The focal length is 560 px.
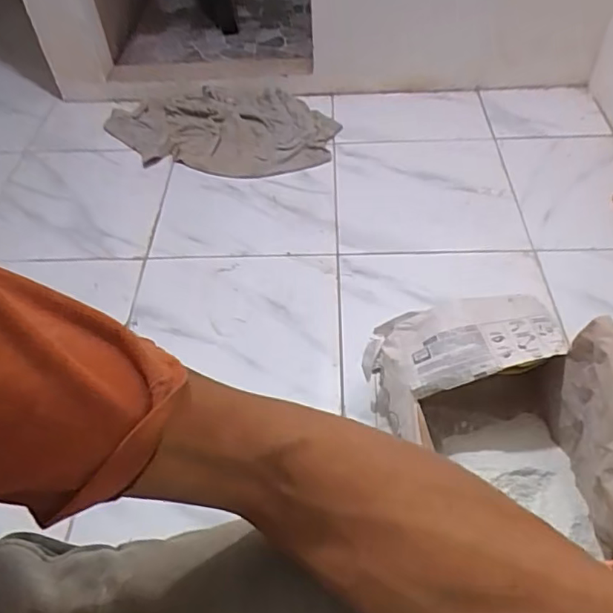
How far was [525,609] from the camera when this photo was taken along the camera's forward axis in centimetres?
24.8

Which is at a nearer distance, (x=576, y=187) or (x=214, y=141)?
(x=576, y=187)

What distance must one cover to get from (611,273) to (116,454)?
1.081 m

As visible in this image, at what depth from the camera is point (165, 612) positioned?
0.336m

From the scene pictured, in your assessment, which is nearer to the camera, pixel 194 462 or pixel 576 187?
pixel 194 462

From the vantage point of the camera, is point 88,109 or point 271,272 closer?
point 271,272

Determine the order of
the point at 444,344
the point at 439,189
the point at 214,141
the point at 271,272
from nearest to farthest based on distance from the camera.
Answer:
the point at 444,344 → the point at 271,272 → the point at 439,189 → the point at 214,141

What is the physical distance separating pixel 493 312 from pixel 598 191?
0.581 metres

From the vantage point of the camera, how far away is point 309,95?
150.4 cm

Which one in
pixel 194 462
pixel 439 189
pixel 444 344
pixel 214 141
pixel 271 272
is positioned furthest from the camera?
pixel 214 141

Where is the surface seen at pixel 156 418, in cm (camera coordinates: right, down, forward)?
(-6.4, 4.7, 23.8)

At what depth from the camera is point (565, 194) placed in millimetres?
1208

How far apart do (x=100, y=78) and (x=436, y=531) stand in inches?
61.42

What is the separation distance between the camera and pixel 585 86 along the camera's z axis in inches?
61.13

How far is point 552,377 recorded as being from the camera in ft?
2.754

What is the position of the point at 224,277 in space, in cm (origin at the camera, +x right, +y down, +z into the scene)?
(-16.2, -5.6, 110.6)

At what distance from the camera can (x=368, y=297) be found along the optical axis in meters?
1.072

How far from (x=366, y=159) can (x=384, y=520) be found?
115.2 cm

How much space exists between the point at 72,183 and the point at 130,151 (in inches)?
6.30

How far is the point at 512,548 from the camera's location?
0.255 m

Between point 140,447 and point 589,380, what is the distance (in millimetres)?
651

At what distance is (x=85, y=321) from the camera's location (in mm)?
250

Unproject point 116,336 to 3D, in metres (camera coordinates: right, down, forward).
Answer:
(-0.085, 0.013, 0.251)
